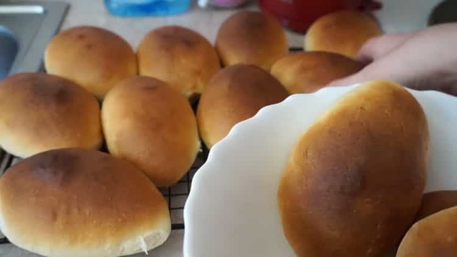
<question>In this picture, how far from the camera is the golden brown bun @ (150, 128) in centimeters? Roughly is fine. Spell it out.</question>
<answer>Sixty centimetres.</answer>
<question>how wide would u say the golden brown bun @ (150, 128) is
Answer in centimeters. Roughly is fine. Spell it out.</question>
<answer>Eight centimetres.</answer>
